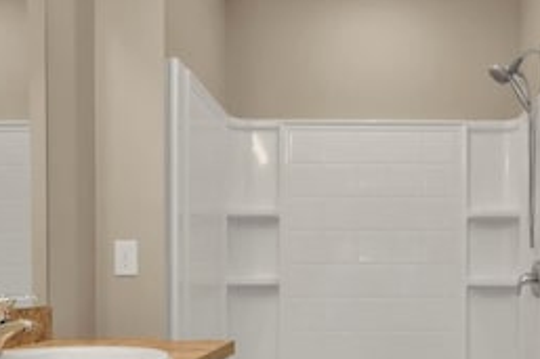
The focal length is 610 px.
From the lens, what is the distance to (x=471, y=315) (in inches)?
109

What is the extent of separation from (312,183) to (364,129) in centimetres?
36

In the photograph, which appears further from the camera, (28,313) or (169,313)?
(169,313)

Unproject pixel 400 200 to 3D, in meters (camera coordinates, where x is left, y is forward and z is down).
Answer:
(-0.63, 2.88, 0.11)

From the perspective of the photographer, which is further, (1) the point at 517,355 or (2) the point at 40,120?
(1) the point at 517,355

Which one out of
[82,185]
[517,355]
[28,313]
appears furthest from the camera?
[517,355]

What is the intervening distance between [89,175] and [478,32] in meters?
1.95

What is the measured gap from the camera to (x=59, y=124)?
75.9 inches

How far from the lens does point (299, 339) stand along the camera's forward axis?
284 cm

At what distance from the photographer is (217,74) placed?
292 cm

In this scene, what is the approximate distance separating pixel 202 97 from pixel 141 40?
0.39 metres

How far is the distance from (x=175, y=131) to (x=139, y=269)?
475 millimetres

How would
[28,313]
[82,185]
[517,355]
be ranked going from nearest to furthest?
1. [28,313]
2. [82,185]
3. [517,355]

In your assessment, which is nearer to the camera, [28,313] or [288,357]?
[28,313]

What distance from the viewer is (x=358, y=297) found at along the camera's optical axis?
2840 millimetres

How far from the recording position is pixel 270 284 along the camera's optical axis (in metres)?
2.88

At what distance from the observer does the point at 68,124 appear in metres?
1.97

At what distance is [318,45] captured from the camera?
308 cm

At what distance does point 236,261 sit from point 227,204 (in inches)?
11.3

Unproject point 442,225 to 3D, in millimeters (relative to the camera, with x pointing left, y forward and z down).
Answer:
(-834, 2834, 224)

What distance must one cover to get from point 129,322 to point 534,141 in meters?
1.77

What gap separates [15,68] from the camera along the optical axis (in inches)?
67.3

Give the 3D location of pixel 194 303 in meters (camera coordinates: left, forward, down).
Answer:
(0.27, 2.23, 0.46)
